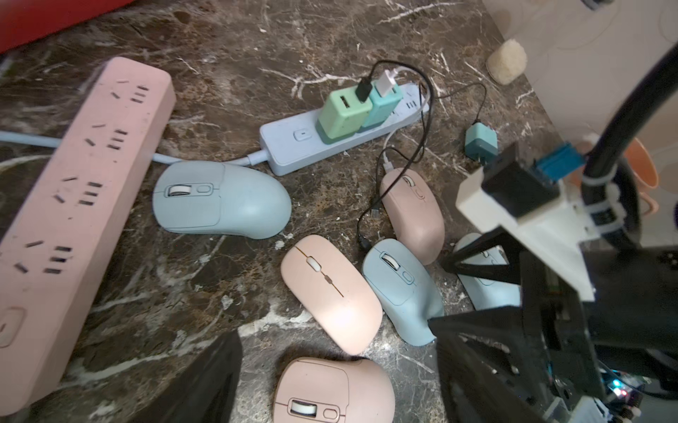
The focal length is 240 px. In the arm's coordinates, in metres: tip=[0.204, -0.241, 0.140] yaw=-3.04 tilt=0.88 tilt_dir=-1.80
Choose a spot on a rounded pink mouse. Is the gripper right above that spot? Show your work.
Rounded pink mouse: at (334, 391)
Spot straight below the gripper: (282, 322)
Offset right in the picture ≈ 0.039 m
Offset up in the picture ≈ -0.045 m
Picture right, in the arm's axes = (cos(yaw), sin(yaw)) = (cos(-3.04), sin(-3.04)) = (-0.995, -0.101)
Picture up, in the arm's axes = (-sin(yaw), cos(yaw)) = (0.101, -0.995)
Move = offset right × picture right + offset up × picture up = 0.039 × (-0.995, -0.101) + (-0.045) × (0.101, -0.995) = (-0.043, 0.041) m
Target = tip + move = (0.204, -0.241) + (-0.043, 0.041) = (0.161, -0.200) m
Distance to move = √((-0.043)² + 0.041²) = 0.059 m
Lined up (within 0.02 m)? 0.059 ≥ 0.02, so no
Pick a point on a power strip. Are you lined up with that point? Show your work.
Power strip: at (289, 147)
Spot straight below the gripper: (282, 322)
Offset right in the picture ≈ -0.009 m, after correcting for the viewing angle (in raw pixels, the point is right of the landing spot)
Offset up in the picture ≈ 0.149 m
Picture right, in the arm's axes = (cos(yaw), sin(yaw)) = (cos(-3.04), sin(-3.04)) = (-0.995, -0.101)
Picture up, in the arm's axes = (-sin(yaw), cos(yaw)) = (0.101, -0.995)
Move = offset right × picture right + offset up × picture up = -0.009 × (-0.995, -0.101) + 0.149 × (0.101, -0.995) = (0.024, -0.147) m
Target = tip + move = (0.204, -0.241) + (0.024, -0.147) = (0.228, -0.388) m
Distance to move = √(0.024² + (-0.147)²) = 0.149 m
Lined up (within 0.02 m)? 0.149 ≥ 0.02, so no
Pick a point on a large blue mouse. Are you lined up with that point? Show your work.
Large blue mouse: at (220, 199)
Spot straight below the gripper: (282, 322)
Offset right in the picture ≈ -0.060 m
Offset up in the picture ≈ 0.088 m
Picture right, in the arm's axes = (cos(yaw), sin(yaw)) = (cos(-3.04), sin(-3.04)) = (-0.995, -0.101)
Picture up, in the arm's axes = (-sin(yaw), cos(yaw)) = (0.101, -0.995)
Move = offset right × picture right + offset up × picture up = -0.060 × (-0.995, -0.101) + 0.088 × (0.101, -0.995) = (0.069, -0.082) m
Target = tip + move = (0.204, -0.241) + (0.069, -0.082) = (0.273, -0.323) m
Distance to move = √(0.069² + (-0.082)²) = 0.107 m
Lined up (within 0.02 m)? 0.107 ≥ 0.02, so no
